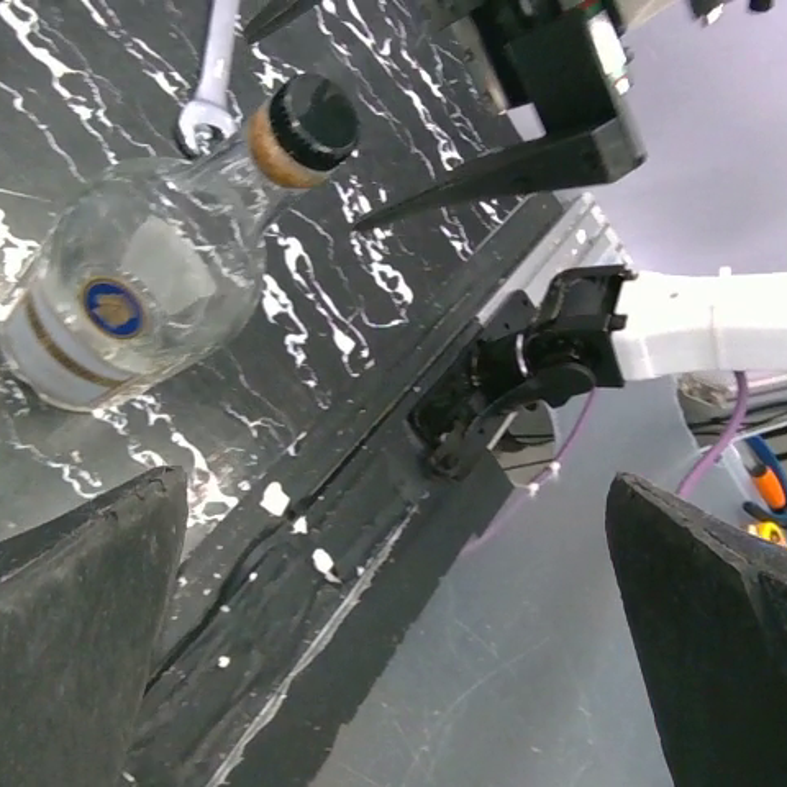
### What is the camera-relative position of the bottle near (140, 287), in centimetres, with the axes x right, y up, z forward?
(-10.5, 4.5, 28.0)

